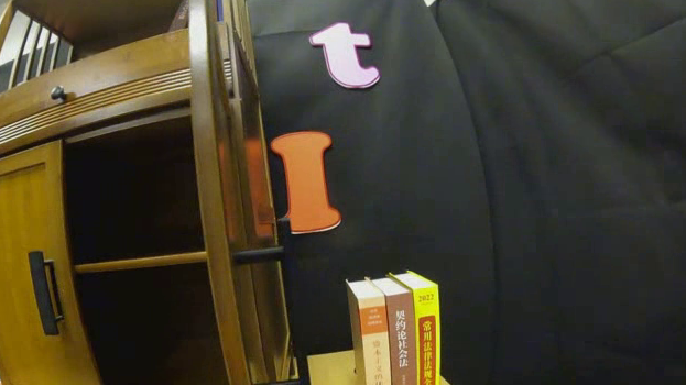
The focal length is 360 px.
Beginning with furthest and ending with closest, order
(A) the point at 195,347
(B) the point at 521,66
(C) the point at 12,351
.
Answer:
1. (B) the point at 521,66
2. (A) the point at 195,347
3. (C) the point at 12,351

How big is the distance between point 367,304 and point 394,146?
0.682 m

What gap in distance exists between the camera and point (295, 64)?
1083mm

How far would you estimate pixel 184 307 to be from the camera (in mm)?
779

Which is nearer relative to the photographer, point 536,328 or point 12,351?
point 12,351

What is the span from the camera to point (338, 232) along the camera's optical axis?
1.029 metres

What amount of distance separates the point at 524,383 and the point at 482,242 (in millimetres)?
555

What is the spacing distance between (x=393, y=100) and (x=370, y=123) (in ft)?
0.414

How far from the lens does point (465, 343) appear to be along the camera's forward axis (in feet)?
3.315

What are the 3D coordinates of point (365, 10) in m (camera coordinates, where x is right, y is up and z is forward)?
(0.115, 0.779, 1.164)

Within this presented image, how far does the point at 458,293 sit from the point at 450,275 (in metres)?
0.072

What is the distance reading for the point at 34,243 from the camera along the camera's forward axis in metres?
0.399

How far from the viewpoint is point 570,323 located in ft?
2.567

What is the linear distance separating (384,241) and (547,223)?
1.651ft

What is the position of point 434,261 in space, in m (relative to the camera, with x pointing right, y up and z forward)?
(0.289, -0.232, 1.048)

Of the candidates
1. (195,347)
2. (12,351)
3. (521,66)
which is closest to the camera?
(12,351)

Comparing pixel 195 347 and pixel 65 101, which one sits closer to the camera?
pixel 65 101

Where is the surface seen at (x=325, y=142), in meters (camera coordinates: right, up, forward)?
(-0.050, 0.172, 1.052)

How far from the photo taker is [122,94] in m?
0.446

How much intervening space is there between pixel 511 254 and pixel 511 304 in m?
0.180

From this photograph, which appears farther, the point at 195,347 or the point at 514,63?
the point at 514,63

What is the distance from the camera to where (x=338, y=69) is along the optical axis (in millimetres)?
1097

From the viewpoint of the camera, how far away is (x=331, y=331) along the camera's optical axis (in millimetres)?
979
